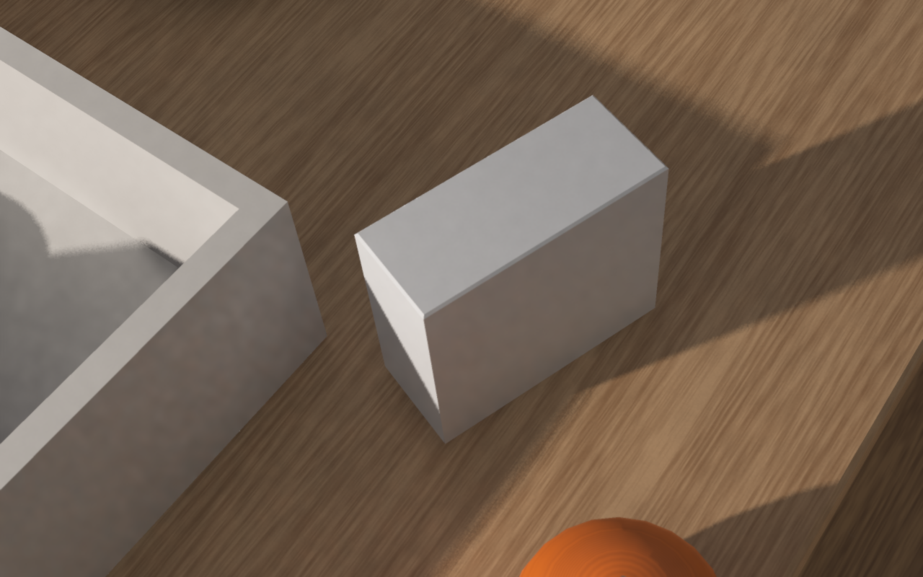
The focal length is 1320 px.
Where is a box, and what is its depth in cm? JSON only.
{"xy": [516, 265], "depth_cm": 36.8}
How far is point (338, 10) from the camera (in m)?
0.530
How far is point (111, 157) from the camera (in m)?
0.422
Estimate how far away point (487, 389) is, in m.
0.410
